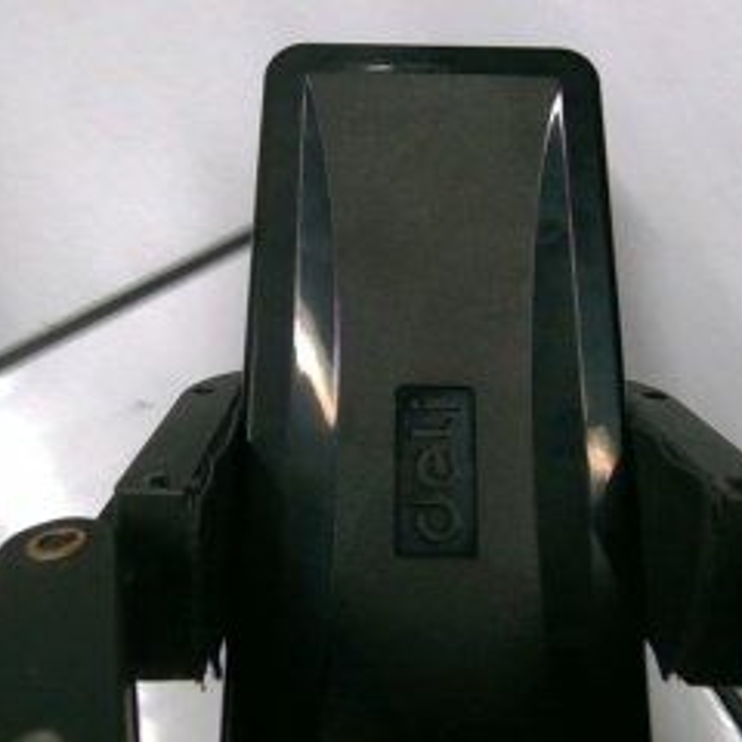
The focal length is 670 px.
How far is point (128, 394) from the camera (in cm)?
11.8
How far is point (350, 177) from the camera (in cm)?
8.4
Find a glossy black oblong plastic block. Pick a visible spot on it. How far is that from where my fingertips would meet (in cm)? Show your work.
Where the fingertips would meet: pixel (404, 409), depth ~ 11.2 cm
Glossy black oblong plastic block: pixel (431, 626), depth ~ 7.2 cm
Forward = object depth - fingertip depth = 7.2 - 11.2 = -4.0 cm
Right of the fingertips ~ 0.0 cm
Down from the fingertips ~ 2.1 cm
Total distance = sqrt(forward**2 + right**2 + down**2) = sqrt((-4.0)**2 + 0.0**2 + 2.1**2) = 4.5 cm
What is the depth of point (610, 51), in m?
0.140
